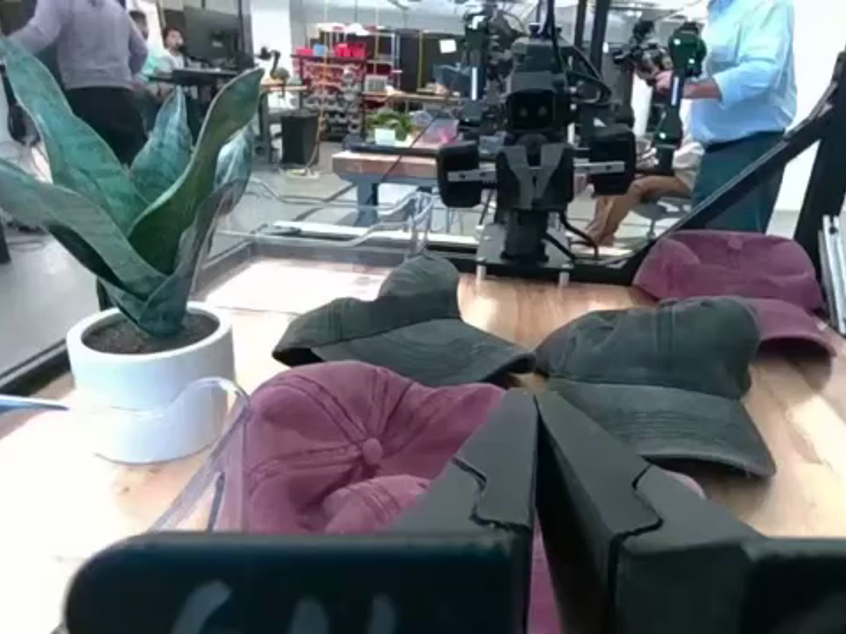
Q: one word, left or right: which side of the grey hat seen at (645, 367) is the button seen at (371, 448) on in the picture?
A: left
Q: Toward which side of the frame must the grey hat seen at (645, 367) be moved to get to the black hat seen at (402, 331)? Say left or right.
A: left
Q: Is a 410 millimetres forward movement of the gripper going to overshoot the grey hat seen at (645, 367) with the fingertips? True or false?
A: true
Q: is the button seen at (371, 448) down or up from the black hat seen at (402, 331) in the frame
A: down
